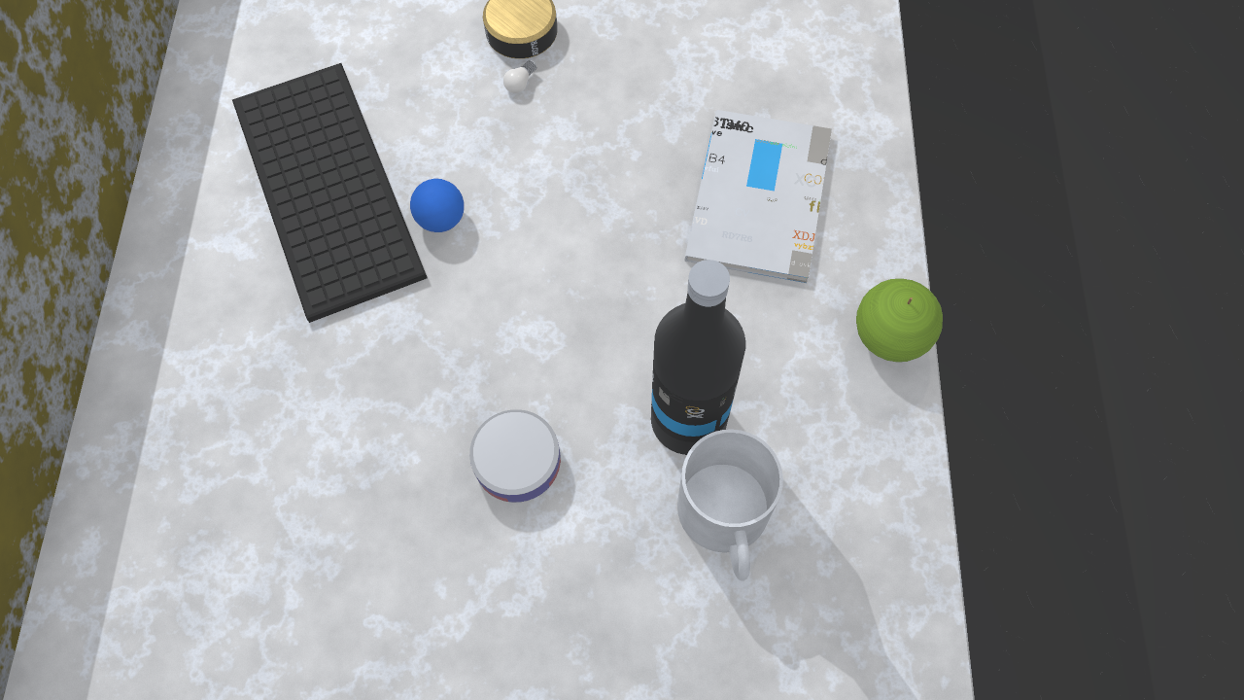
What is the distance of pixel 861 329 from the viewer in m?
1.009

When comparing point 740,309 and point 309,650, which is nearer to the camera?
point 309,650

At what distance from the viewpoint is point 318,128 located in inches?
45.04

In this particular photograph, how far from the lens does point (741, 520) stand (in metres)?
0.974

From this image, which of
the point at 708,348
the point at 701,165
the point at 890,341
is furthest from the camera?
the point at 701,165

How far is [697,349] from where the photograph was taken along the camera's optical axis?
808 mm

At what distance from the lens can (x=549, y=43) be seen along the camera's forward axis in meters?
1.197

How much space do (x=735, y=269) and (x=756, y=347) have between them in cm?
9.1

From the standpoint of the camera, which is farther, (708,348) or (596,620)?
(596,620)

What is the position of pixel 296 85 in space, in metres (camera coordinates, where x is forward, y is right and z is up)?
(1.168, -0.371, 0.302)

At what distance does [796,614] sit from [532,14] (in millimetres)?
725

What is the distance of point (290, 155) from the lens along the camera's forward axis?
3.718ft

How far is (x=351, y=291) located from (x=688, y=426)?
389mm

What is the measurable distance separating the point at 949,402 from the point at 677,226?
78.1cm

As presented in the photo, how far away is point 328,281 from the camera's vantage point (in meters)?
1.067

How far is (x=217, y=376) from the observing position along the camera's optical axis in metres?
1.044

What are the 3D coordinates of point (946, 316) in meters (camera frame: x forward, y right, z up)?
(1.748, 0.553, 0.057)
